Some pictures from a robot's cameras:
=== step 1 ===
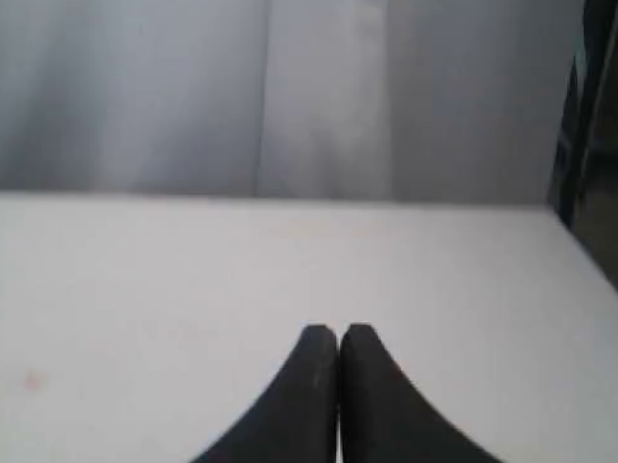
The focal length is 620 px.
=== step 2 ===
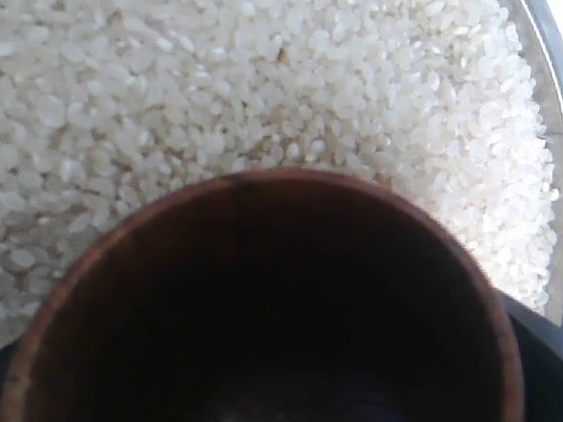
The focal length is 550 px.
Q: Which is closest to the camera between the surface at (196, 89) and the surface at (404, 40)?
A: surface at (196, 89)
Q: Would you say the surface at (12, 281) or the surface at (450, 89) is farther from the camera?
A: surface at (450, 89)
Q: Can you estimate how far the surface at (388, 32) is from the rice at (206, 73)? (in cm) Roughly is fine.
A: 5
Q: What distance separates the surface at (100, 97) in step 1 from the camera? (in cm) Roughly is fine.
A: 87
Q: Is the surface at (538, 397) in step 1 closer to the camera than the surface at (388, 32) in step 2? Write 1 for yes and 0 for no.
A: 0
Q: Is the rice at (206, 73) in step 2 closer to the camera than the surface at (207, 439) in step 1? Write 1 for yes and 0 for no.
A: 1
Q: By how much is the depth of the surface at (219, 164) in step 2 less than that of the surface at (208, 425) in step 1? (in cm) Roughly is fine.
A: 28
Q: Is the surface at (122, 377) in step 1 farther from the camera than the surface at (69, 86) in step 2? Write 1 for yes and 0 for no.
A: 1
